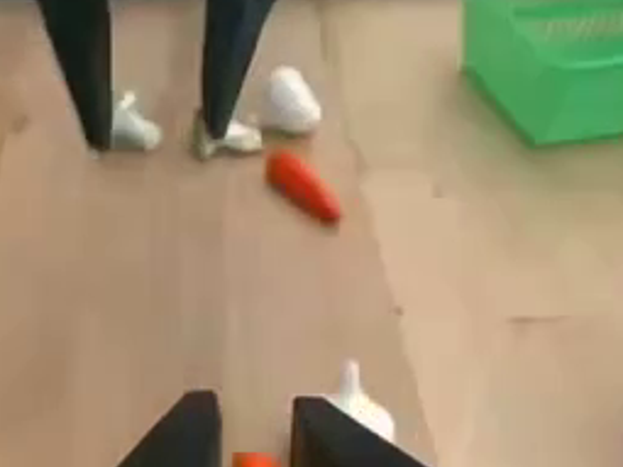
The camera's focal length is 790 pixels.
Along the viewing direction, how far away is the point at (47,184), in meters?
0.393
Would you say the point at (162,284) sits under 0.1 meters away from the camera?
No
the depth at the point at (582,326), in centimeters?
35.8
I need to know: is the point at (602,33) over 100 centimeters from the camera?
No
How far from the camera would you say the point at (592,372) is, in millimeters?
340
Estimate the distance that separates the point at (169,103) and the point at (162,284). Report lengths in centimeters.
14.4
